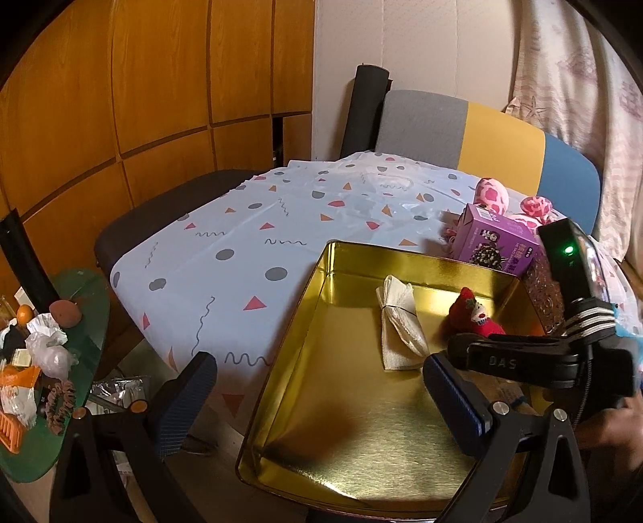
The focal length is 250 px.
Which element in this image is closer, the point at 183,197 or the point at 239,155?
the point at 183,197

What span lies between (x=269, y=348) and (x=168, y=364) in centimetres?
13.7

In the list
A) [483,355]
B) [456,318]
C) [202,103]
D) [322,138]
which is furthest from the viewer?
[322,138]

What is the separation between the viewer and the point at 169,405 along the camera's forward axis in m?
0.064

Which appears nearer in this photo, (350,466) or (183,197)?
(350,466)

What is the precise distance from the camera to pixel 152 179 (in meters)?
0.618

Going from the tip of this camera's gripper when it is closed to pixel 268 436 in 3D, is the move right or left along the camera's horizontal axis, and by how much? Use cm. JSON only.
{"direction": "left", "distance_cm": 4.1}

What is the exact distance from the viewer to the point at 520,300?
0.244 metres

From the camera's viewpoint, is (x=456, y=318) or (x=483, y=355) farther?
(x=456, y=318)

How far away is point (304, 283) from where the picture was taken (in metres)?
0.324

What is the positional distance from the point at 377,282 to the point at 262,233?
0.726 feet

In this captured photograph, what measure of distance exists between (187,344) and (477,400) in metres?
0.271

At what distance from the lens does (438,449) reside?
159 mm

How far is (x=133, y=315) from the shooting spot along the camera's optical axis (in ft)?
0.966

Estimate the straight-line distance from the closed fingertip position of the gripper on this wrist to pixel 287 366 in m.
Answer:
0.090

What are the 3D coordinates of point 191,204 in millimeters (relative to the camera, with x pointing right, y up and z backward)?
(-321, 192, -542)

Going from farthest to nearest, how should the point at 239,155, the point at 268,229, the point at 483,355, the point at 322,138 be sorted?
the point at 322,138
the point at 239,155
the point at 268,229
the point at 483,355

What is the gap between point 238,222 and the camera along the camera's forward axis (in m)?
0.453

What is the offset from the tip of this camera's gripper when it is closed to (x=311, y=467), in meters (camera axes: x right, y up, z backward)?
(-0.006, -0.111, -0.023)

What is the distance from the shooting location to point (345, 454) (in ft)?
0.533

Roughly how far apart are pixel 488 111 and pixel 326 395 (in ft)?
3.777

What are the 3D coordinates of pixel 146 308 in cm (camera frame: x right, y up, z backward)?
(-24.2, -3.9, -28.4)

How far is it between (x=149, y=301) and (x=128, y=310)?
0.066m

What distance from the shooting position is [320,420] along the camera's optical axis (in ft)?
0.613

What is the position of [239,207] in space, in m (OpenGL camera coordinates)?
(-0.175, 0.161, -0.507)

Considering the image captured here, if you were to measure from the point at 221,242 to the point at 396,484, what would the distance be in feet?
1.358

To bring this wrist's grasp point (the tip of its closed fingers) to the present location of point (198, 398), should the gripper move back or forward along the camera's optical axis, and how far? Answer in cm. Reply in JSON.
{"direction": "back", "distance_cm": 4.6}
